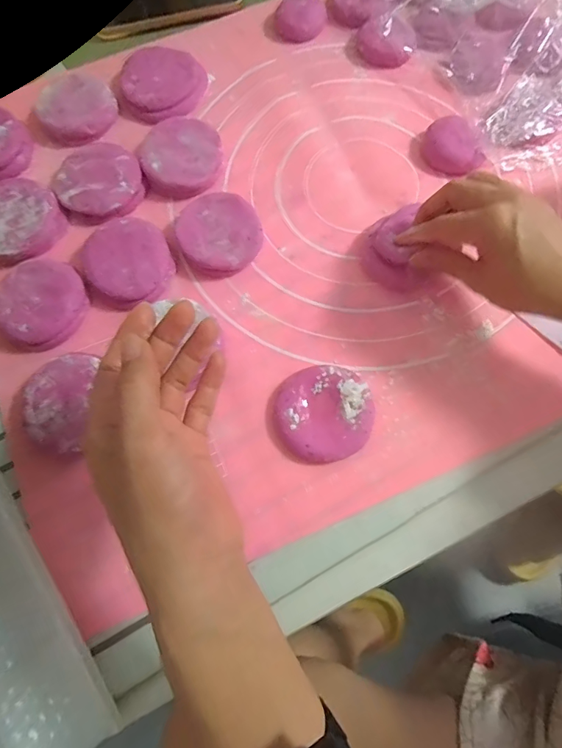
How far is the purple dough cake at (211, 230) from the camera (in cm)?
36.4
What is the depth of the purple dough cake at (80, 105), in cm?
41.2
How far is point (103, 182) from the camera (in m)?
0.376
